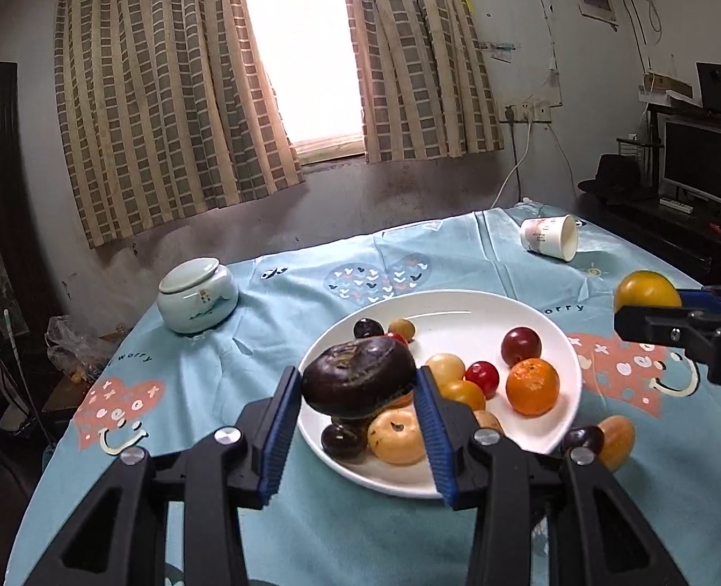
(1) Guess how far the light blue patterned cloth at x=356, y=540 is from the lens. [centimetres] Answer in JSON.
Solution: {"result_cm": 17.7}
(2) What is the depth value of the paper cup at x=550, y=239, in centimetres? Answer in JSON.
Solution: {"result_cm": 43.6}
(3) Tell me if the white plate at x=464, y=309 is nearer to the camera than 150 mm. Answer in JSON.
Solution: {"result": false}
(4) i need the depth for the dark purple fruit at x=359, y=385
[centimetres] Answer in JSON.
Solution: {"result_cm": 11.0}
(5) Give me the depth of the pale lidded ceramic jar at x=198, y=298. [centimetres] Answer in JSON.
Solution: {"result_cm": 43.6}
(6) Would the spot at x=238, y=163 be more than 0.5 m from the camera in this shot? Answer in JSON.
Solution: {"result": true}
